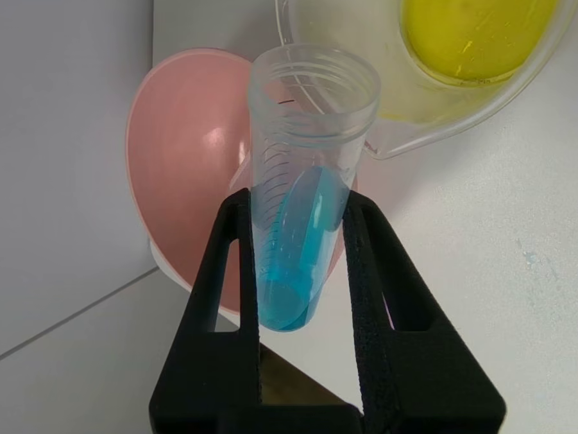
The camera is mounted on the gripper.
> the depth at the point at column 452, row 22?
about 200 millimeters
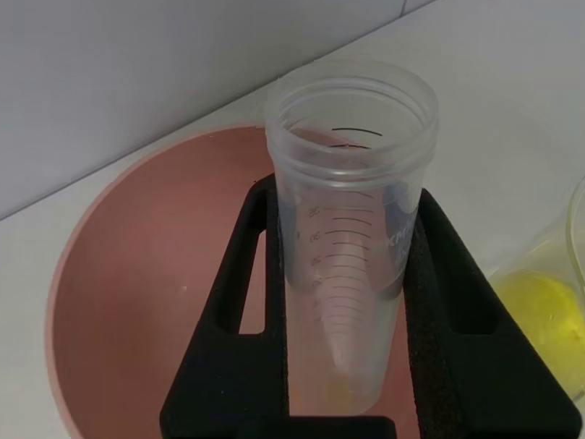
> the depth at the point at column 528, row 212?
about 284 millimeters
